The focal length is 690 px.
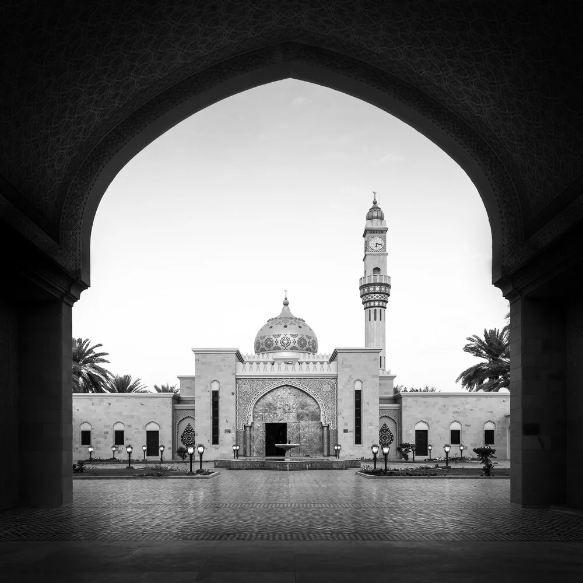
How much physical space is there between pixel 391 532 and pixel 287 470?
1345 cm

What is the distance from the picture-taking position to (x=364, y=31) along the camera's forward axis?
28.3 ft

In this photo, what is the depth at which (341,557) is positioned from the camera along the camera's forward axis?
5.66m

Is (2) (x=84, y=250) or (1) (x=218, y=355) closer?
(2) (x=84, y=250)

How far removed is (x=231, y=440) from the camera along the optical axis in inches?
1080

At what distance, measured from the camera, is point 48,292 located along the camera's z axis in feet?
29.2

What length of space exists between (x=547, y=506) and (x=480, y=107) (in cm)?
530

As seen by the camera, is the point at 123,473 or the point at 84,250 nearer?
the point at 84,250

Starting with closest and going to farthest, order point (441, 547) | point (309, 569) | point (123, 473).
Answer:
point (309, 569) → point (441, 547) → point (123, 473)

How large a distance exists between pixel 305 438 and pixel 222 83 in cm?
2066

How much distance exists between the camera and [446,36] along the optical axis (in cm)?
823

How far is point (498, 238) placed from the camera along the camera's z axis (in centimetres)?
993

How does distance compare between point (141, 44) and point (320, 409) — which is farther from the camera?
point (320, 409)

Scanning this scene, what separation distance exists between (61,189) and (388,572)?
6621 mm

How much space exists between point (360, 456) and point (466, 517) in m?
19.3

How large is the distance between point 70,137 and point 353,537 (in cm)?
600

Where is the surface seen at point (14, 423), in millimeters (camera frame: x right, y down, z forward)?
(-3638, 1733, 9102)

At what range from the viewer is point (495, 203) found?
9742mm

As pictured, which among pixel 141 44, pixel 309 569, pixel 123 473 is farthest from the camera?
pixel 123 473

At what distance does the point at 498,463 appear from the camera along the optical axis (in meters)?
23.8

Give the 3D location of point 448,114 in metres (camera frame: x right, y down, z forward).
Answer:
(2.12, -2.39, 9.37)

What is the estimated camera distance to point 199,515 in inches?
334

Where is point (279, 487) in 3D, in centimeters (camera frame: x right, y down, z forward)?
(-23, 370, 1309)
